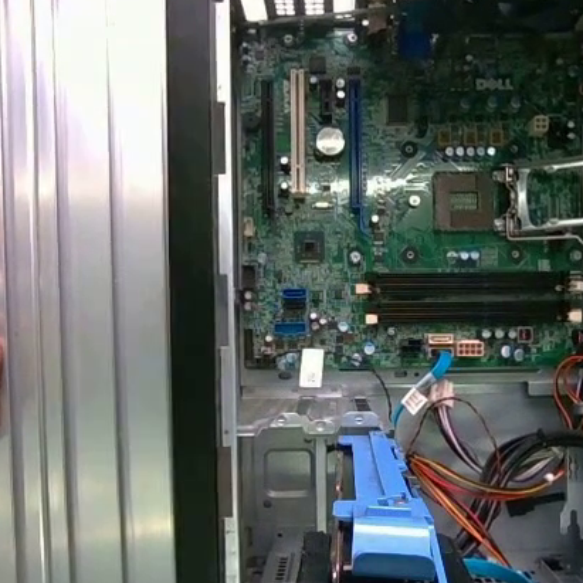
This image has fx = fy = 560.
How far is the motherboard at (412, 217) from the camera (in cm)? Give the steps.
Actual size ≈ 22.9 cm
Edge pixels: (412, 41), (412, 366)
Size in pixels = 366 − 41 = 325 px
Depth = focal length × actual size / size in pixels = 560 × 22.9 / 325 = 39.5 cm
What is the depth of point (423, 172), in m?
0.398
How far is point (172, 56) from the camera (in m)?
0.240
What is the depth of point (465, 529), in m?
0.346
